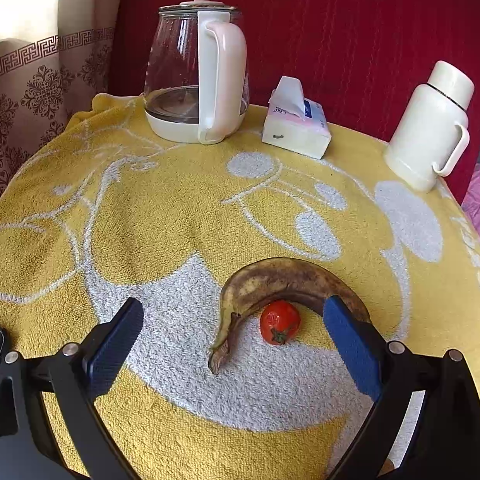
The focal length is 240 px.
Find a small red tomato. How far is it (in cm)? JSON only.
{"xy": [280, 322], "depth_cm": 13.6}
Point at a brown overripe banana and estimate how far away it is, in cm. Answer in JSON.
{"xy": [286, 281], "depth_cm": 15.6}
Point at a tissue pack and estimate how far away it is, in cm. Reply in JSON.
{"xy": [294, 128], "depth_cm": 28.9}
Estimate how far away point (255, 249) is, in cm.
19.7
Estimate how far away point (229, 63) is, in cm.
17.8
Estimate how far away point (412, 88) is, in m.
0.609
